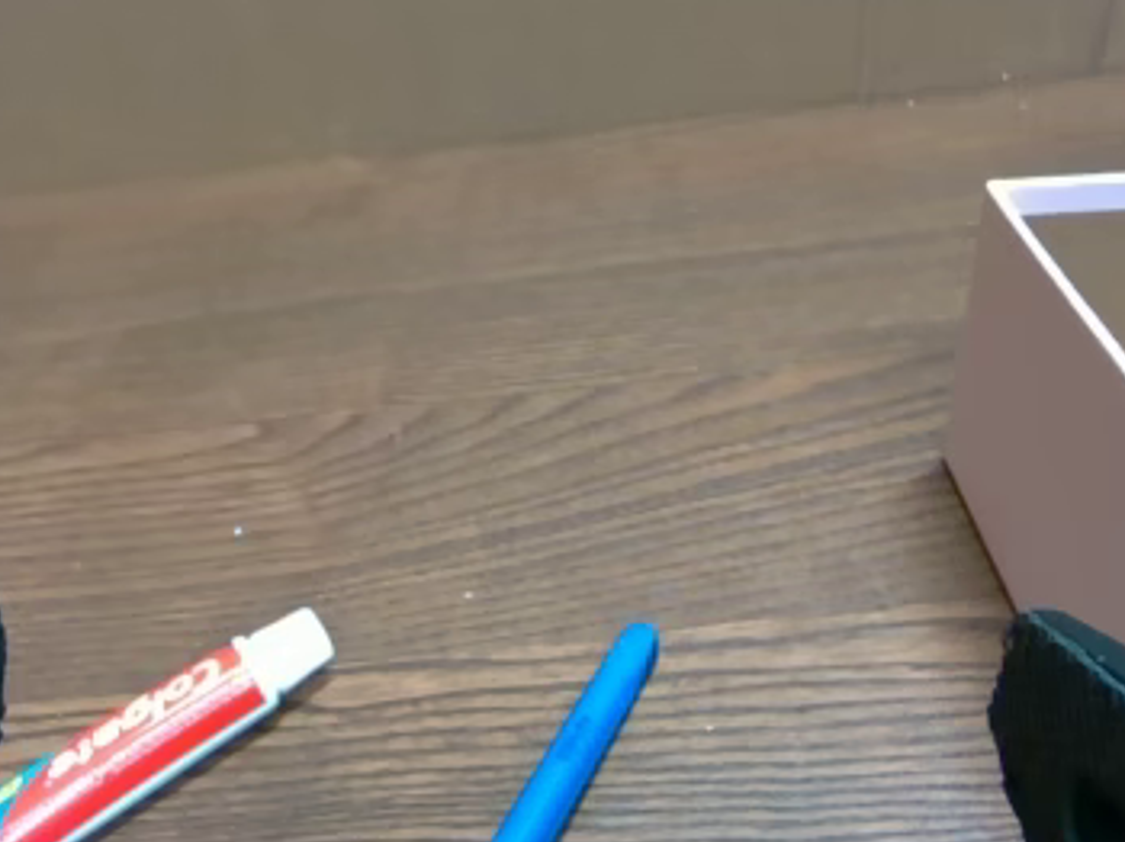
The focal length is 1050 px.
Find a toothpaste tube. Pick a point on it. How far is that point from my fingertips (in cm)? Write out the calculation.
Where the fingertips would meet: pixel (485, 648), depth ≈ 9.5 cm
Toothpaste tube: pixel (75, 792), depth ≈ 25.8 cm
Ahead = object depth - fingertip depth = 25.8 - 9.5 = 16.3 cm
Right of the fingertips ≈ -10.4 cm
Down from the fingertips ≈ 9.4 cm
Total distance = sqrt(ahead^2 + right^2 + down^2) = sqrt(16.3^2 + (-10.4)^2 + 9.4^2) = 21.5 cm
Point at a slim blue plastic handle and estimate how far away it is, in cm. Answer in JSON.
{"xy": [551, 792], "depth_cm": 24.6}
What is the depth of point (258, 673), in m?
0.279
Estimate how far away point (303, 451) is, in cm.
38.9
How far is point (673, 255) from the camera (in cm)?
48.6
